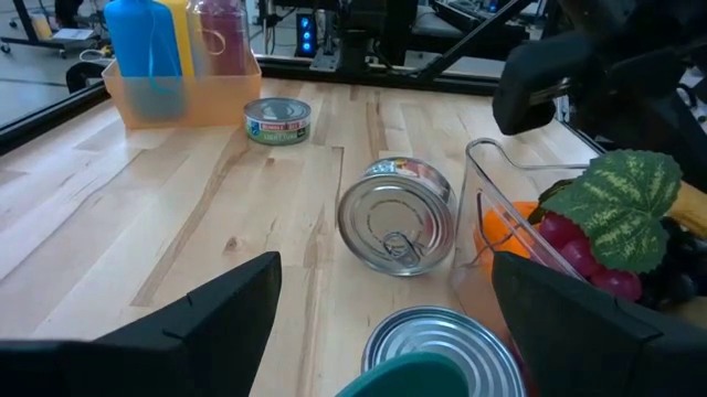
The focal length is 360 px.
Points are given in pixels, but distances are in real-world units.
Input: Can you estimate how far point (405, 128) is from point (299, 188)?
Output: about 0.224m
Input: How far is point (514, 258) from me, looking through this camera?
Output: about 0.099m
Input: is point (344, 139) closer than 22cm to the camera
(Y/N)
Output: N
